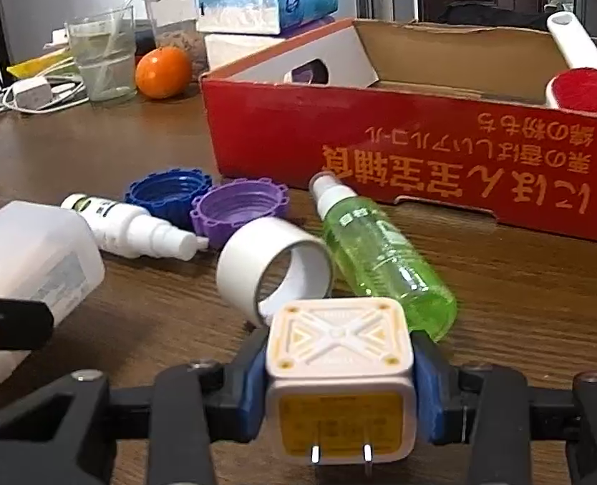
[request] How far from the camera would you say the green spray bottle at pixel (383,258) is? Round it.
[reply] 21 centimeters
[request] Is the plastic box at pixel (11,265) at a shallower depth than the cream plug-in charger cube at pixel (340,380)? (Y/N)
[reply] N
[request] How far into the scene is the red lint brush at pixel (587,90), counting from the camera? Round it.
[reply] 30 centimeters
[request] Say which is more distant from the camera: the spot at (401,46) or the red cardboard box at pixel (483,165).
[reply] the spot at (401,46)
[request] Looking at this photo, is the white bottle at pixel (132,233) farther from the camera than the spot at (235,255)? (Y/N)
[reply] Y
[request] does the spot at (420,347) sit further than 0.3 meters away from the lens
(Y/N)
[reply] N
